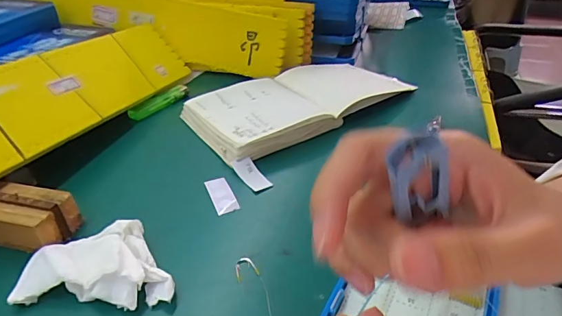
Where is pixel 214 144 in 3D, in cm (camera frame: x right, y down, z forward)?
(-6.5, -1.3, 41.4)

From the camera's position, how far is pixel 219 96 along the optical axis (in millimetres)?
477

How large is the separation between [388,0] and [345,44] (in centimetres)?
26.1

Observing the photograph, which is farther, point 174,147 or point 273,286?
point 174,147

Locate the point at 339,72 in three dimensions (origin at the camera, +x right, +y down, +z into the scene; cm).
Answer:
(8.0, -11.6, 56.4)

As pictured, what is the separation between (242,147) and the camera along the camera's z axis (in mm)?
385

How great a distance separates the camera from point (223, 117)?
1.409 ft

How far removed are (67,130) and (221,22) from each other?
245 mm

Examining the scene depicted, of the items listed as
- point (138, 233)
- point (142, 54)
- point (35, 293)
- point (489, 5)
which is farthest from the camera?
point (489, 5)

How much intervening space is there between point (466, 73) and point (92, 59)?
1.426 feet

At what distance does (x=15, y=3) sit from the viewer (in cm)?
54.0

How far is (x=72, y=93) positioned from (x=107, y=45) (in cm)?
9.3

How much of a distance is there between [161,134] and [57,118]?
0.106m

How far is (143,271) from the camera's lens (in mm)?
276

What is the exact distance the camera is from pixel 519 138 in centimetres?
97.3

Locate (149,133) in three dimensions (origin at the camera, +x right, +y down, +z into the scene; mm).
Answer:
(-141, -27, 461)

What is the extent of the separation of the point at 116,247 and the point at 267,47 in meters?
0.330

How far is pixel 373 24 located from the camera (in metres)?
0.725

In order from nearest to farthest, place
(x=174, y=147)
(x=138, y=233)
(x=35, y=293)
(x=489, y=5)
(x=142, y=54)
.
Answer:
(x=35, y=293), (x=138, y=233), (x=174, y=147), (x=142, y=54), (x=489, y=5)

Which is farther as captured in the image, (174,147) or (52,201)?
(174,147)

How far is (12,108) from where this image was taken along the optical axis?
0.362 meters

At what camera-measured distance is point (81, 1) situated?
1.897ft

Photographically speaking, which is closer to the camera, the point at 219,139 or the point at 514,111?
the point at 219,139
